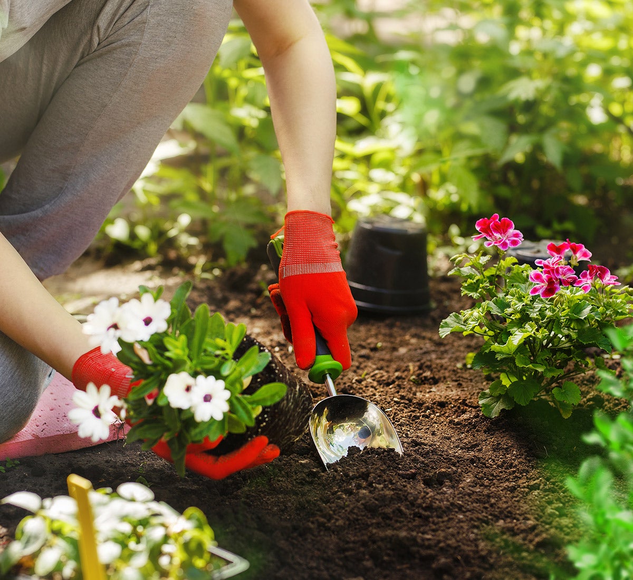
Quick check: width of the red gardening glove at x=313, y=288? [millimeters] 81
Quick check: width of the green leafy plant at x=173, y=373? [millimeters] 171
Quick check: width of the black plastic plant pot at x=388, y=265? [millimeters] 111
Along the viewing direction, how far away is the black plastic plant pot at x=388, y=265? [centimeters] 131.6
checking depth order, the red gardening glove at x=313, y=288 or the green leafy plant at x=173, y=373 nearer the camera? green leafy plant
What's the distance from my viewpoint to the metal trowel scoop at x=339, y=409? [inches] 38.8
